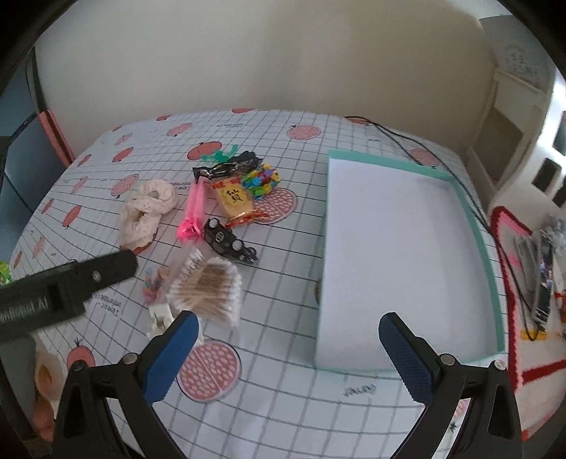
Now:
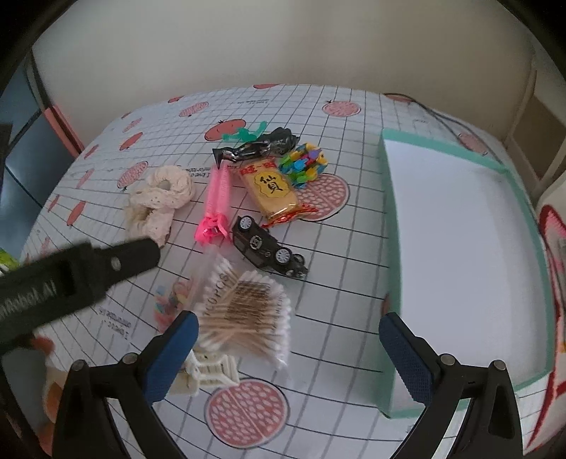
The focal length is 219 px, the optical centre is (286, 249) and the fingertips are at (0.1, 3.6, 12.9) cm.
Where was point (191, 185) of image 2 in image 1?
[174, 196]
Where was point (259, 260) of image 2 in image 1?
[222, 250]
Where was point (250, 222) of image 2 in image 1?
[217, 223]
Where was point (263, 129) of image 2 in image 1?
[234, 151]
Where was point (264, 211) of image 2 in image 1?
[227, 215]
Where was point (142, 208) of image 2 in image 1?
[135, 211]
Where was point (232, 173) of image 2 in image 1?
[207, 187]
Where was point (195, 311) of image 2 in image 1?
[174, 283]
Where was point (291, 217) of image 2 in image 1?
[248, 220]
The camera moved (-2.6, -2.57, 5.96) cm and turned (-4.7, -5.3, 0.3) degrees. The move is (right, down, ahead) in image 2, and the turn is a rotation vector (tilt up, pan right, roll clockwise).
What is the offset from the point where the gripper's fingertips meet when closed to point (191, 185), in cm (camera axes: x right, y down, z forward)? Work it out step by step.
Same point in image 1: (174, 196)
Lens distortion: too large to triangulate
Depth ≈ 23.2 cm
Right of the camera ≈ -11.3 cm
Down from the camera ≈ -7.6 cm
From the fingertips = (right, down, depth) − fingertips = (-11.3, -7.6, 23.2) − (0.1, 3.6, 12.9) = (-11.4, -11.2, 10.3) cm
Would closing now pinch that exact spot? no
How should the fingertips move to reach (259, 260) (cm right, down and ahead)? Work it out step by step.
Same point in image 1: (222, 250)
Lens distortion: small
Without the rotation = (222, 250) rotated by (4.7, 5.3, -0.3) degrees = (243, 232)
Shift in y = 232 − 260 = -28 px
Pixels from centre = 232 − 249 = -17 px
Depth = (focal length × move down − pixels from centre × move ahead) / shift = (219 × (-2.57) − (-17) × 5.96) / (-28) = (-562.83 − (-101.32)) / (-28) = -461.51 / (-28) = 16.5 cm
Right of the camera = (x − centre x) × depth / focal length = (259 − 286) × 16.5 / 219 = -2.0 cm
Down from the camera = (y − centre y) × depth / focal length = (260 − 249) × 16.5 / 219 = 0.8 cm
From the fingertips = (right, down, depth) − fingertips = (-2.0, 0.8, 16.5) − (0.1, 3.6, 12.9) = (-2.1, -2.8, 3.6) cm
Would closing now pinch that exact spot? no
